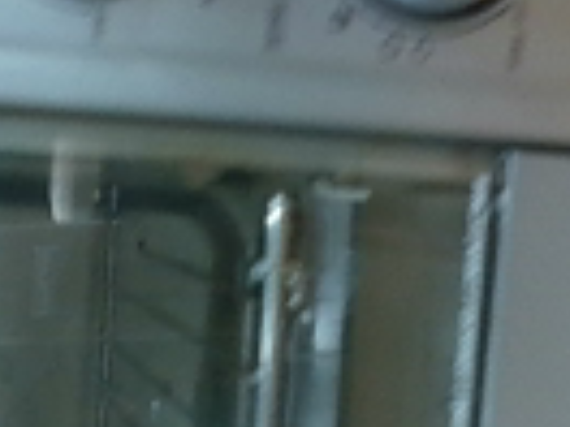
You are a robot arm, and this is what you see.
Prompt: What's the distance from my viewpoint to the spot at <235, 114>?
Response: 24.1 cm.

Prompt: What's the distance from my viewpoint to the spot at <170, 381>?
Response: 25.3 cm.

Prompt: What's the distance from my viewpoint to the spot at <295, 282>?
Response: 25.2 cm.

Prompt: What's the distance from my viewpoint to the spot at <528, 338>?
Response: 25.3 cm.

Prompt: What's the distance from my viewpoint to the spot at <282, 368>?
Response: 25.3 cm.

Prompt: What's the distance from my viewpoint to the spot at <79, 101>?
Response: 23.8 cm.

